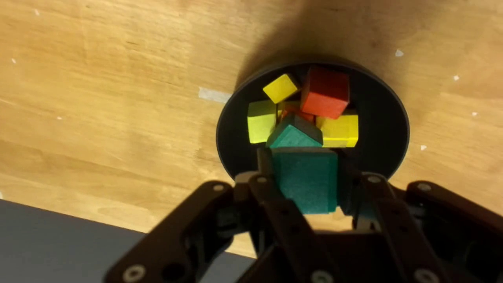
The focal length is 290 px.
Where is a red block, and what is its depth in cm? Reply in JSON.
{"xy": [325, 94], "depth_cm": 25.0}
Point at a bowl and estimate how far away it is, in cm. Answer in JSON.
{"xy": [387, 133], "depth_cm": 27.3}
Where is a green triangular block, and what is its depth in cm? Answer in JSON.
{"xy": [296, 137], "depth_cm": 25.4}
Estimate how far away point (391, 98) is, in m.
0.240
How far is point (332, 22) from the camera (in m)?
0.256
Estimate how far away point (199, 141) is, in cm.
35.9
